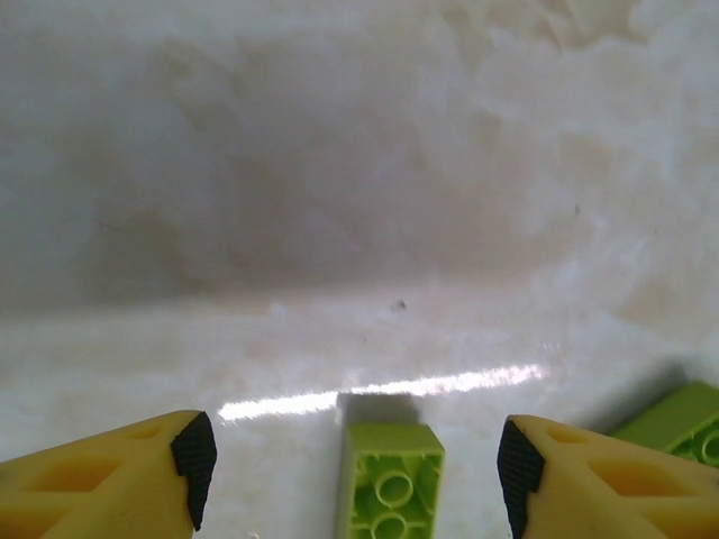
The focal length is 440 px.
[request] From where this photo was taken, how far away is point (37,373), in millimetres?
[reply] 147
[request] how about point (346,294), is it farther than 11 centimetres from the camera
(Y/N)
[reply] Y
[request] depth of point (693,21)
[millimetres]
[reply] 164
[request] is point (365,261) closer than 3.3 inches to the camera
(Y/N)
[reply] N
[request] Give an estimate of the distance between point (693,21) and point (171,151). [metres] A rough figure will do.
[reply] 0.20
